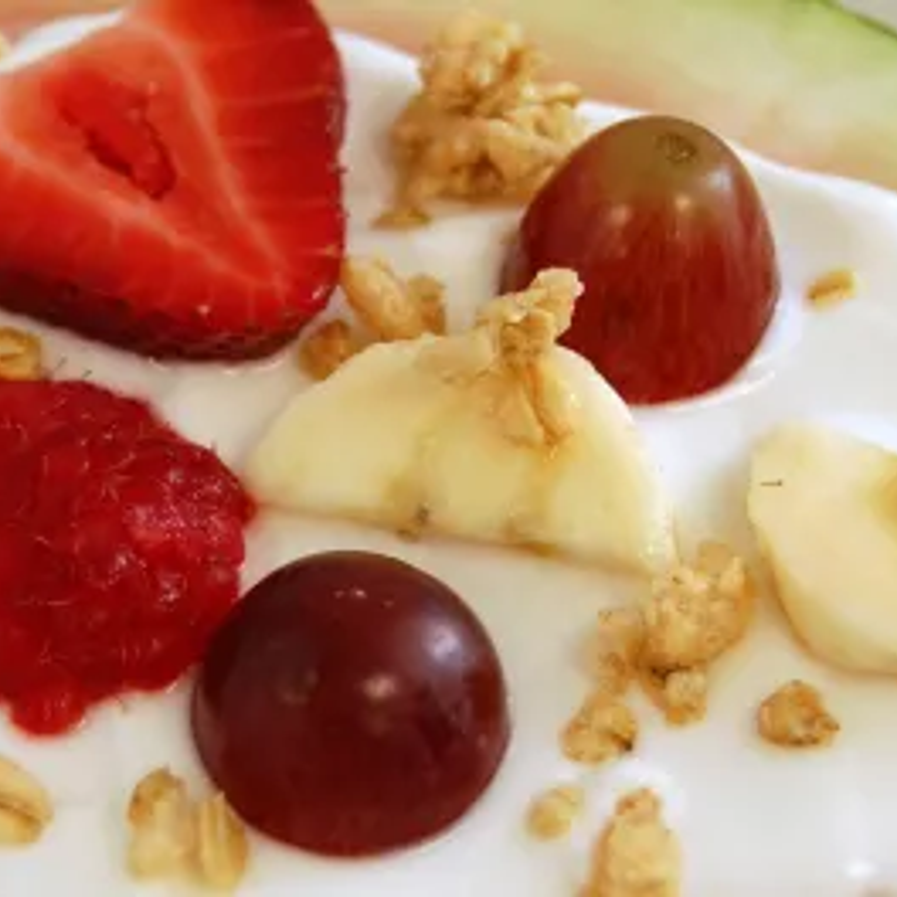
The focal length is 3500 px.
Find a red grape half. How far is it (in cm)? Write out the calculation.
Position in the image: (351, 705)
Edges: (195, 691), (507, 722)
Apparent span = √((507 − 195)² + (722 − 691)²) = 314 px
True span ≈ 2.0 cm
Depth = focal length × true span / apparent span = 3500 × 2.0 / 314 = 22.3 cm
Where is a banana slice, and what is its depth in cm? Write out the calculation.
Position in the image: (477, 443)
Edges: (273, 423), (647, 460)
Apparent span = √((647 − 273)² + (460 − 423)²) = 376 px
True span ≈ 2.5 cm
Depth = focal length × true span / apparent span = 3500 × 2.5 / 376 = 23.3 cm
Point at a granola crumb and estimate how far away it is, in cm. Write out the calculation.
Position in the image: (480, 120)
Edges: (406, 225), (531, 49)
Apparent span = √((531 − 406)² + (225 − 49)²) = 216 px
True span ≈ 1.6 cm
Depth = focal length × true span / apparent span = 3500 × 1.6 / 216 = 25.9 cm
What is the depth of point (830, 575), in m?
0.23
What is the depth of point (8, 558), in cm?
22.9
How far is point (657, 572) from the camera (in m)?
0.23
